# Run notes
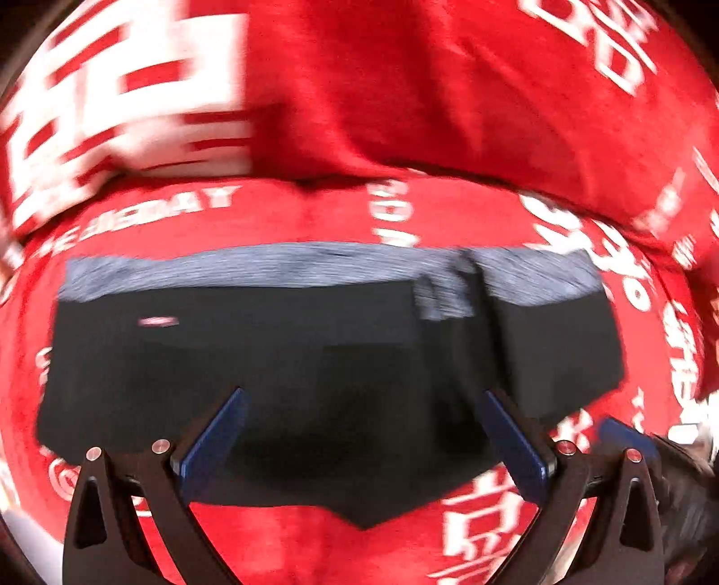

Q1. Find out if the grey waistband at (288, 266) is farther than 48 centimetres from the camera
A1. no

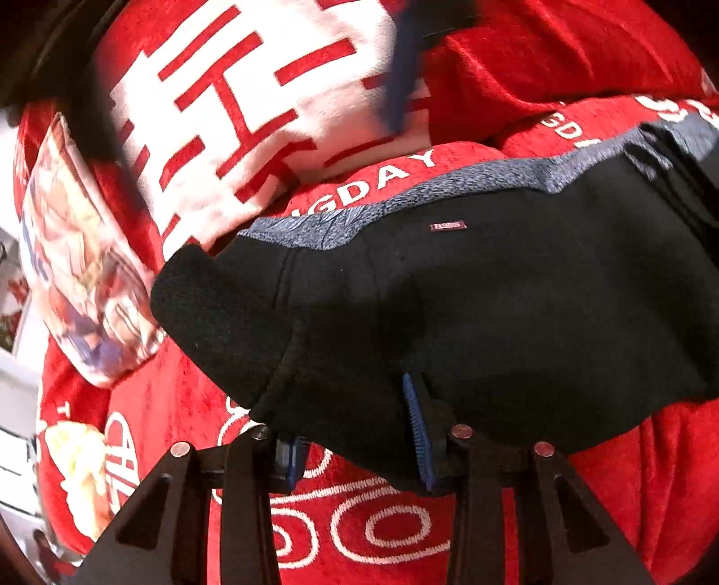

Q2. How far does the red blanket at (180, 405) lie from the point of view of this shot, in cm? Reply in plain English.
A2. The red blanket at (180, 405) has a depth from the camera of 20.3 centimetres.

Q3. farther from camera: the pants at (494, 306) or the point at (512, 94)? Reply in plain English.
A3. In terms of distance to the camera, between the pants at (494, 306) and the point at (512, 94) the larger belongs to the point at (512, 94).

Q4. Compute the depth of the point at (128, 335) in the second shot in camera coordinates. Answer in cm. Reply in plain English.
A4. The depth at the point at (128, 335) in the second shot is 25.3 centimetres.

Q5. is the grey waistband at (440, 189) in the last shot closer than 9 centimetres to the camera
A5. no

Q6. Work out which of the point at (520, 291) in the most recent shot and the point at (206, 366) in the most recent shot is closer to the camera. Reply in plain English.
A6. Looking at the point at (520, 291) in the most recent shot and the point at (206, 366) in the most recent shot, the camera sits closer to the point at (206, 366) in the most recent shot.

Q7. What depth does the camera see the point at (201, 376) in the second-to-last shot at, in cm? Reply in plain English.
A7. The z-distance from the camera to the point at (201, 376) in the second-to-last shot is 16.6 centimetres.

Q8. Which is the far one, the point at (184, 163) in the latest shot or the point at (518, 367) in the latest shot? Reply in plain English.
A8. In terms of distance to the camera, between the point at (184, 163) in the latest shot and the point at (518, 367) in the latest shot the larger belongs to the point at (184, 163) in the latest shot.

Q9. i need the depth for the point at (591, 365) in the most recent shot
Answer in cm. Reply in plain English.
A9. Along the camera's viewing axis, the point at (591, 365) in the most recent shot is 9.6 centimetres out.

